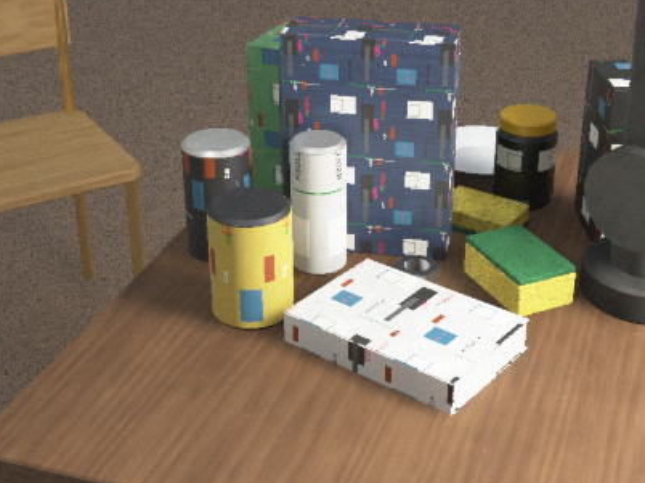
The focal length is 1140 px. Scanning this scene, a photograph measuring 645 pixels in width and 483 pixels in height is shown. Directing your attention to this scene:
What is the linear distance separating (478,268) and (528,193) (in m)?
0.17

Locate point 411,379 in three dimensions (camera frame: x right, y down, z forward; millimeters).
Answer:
(72, 111, 917)

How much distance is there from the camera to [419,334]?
3.125 feet

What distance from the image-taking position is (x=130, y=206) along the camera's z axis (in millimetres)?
2494

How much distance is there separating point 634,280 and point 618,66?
23.2 cm

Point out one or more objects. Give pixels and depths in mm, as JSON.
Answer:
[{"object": "book", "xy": [408, 334], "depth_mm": 953}, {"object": "box", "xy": [379, 122], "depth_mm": 1068}, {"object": "can", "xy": [318, 201], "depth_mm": 1057}]

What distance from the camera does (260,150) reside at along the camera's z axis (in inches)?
47.93

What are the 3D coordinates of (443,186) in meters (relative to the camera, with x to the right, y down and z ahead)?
(0.116, -0.052, 1.086)

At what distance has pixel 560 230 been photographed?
117.9cm

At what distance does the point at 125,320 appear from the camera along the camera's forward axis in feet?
3.39

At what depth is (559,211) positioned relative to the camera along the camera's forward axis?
121.8 cm

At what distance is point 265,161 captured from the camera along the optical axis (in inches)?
48.07

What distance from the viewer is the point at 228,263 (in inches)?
38.74
